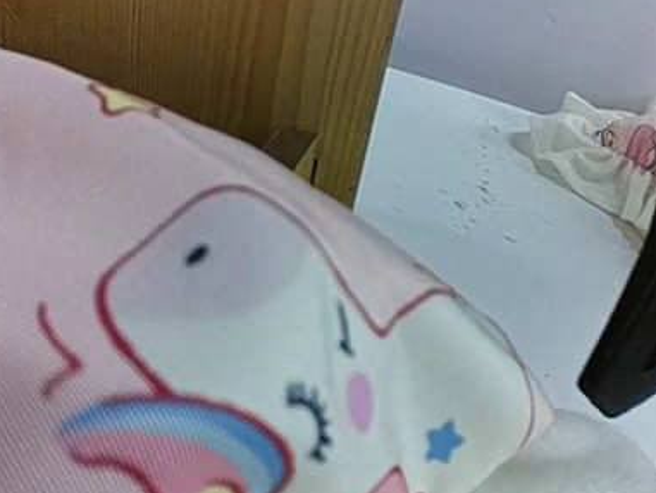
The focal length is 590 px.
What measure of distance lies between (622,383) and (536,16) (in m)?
0.380

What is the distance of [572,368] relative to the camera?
0.746ft

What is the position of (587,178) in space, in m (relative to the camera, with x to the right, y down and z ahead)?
(0.160, -0.042, 0.337)

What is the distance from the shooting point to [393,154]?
0.335m

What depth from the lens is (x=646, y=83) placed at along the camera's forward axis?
0.423 meters

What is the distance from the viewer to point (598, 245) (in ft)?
0.983

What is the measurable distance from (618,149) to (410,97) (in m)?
0.147

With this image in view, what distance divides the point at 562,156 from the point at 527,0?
0.484ft

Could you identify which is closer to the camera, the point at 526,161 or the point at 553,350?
the point at 553,350

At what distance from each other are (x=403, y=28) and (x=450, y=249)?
0.248 metres

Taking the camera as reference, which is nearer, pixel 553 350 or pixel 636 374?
pixel 636 374

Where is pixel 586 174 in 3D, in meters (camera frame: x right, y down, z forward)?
(0.160, -0.045, 0.338)

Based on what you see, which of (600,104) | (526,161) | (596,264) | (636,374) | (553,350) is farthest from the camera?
(600,104)

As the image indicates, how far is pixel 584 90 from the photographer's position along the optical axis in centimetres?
44.3

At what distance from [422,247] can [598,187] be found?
14.1 centimetres

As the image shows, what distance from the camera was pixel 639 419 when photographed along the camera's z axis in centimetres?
21.0

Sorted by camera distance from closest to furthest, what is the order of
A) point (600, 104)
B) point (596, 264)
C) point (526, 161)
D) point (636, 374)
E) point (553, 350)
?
point (636, 374), point (553, 350), point (596, 264), point (526, 161), point (600, 104)

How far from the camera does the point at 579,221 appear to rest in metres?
0.314

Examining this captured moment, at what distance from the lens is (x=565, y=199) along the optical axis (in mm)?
330

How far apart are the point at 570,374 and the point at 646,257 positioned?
5.37 inches

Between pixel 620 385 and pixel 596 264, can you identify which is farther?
pixel 596 264

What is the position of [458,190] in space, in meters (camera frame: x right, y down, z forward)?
(0.072, -0.031, 0.317)

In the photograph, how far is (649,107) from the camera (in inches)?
17.09
